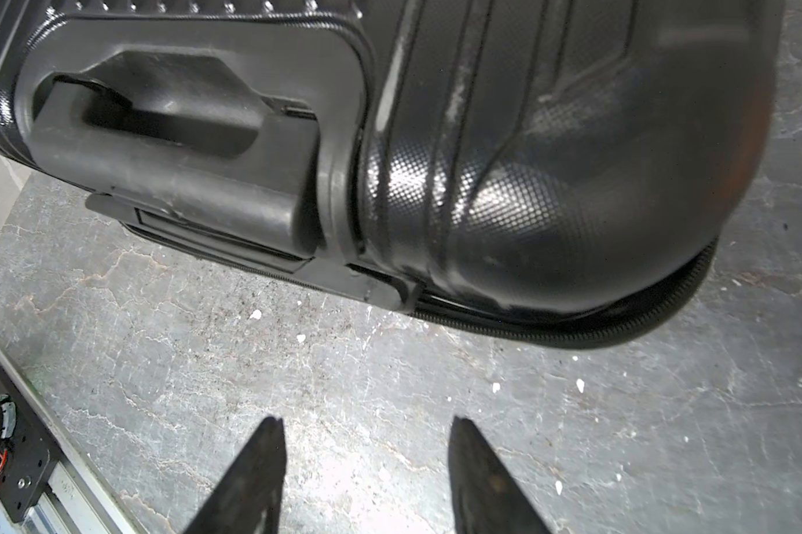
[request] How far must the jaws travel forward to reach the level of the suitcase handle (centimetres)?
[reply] 6.7 cm
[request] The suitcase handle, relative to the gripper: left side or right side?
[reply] Left
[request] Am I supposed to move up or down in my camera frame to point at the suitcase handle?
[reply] Up
